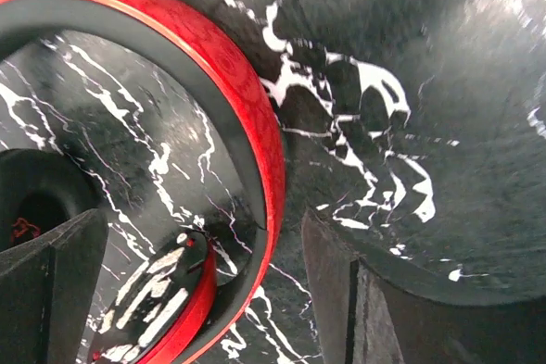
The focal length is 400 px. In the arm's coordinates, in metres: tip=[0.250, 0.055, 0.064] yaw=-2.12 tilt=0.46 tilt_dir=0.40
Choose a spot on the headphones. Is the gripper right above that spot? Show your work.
Headphones: pixel (5, 195)
Spot straight below the gripper: (246, 149)
Offset right in the picture ≈ -0.098 m
Offset up in the picture ≈ -0.016 m
Picture right, in the arm's axes = (cos(yaw), sin(yaw)) = (cos(-2.12), sin(-2.12)) = (-0.522, -0.853)
Picture up, in the arm's axes = (-sin(yaw), cos(yaw)) = (0.853, -0.522)
Move = offset right × picture right + offset up × picture up = -0.098 × (-0.522, -0.853) + (-0.016) × (0.853, -0.522) = (0.038, 0.092) m
Goal = tip + move = (0.250, 0.055) + (0.038, 0.092) = (0.288, 0.147) m
Length of the move = √(0.038² + 0.092²) = 0.100 m
Lined up (within 0.02 m)? 0.100 ≥ 0.02, so no
